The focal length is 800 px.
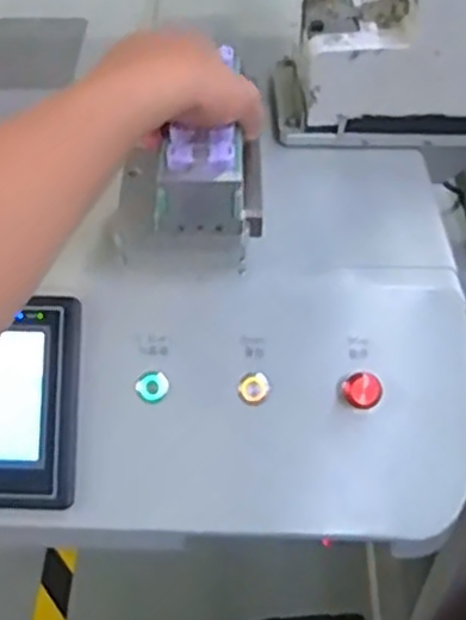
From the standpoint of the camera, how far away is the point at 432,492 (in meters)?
0.529

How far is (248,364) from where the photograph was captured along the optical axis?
0.548 metres

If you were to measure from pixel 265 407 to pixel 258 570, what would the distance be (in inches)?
26.45

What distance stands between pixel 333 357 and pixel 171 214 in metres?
0.146

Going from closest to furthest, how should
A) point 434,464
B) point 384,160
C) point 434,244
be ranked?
point 434,464, point 434,244, point 384,160

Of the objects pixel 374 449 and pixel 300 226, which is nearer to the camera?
pixel 374 449

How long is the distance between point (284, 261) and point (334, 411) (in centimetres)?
11.0

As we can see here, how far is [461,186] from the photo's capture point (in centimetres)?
87.5

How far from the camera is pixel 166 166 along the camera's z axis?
1.687 ft

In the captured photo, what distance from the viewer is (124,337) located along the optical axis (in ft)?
1.795

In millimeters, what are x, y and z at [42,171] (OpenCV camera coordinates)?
(-95, -69, 388)

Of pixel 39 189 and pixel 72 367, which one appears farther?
pixel 72 367

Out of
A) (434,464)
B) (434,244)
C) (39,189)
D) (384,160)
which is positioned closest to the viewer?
(39,189)

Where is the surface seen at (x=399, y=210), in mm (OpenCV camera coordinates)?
(127, -77, 621)

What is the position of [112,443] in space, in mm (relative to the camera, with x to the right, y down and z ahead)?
(-83, 91, 542)

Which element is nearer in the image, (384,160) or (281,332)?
(281,332)

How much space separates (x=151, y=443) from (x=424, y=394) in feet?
0.605

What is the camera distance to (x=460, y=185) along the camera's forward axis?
2.870ft

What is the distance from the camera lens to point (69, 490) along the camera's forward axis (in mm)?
535

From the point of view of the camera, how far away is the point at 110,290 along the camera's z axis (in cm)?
55.6

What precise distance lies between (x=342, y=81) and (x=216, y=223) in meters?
0.185

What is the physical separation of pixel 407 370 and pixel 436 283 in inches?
2.70

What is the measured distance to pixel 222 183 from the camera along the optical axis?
19.82 inches
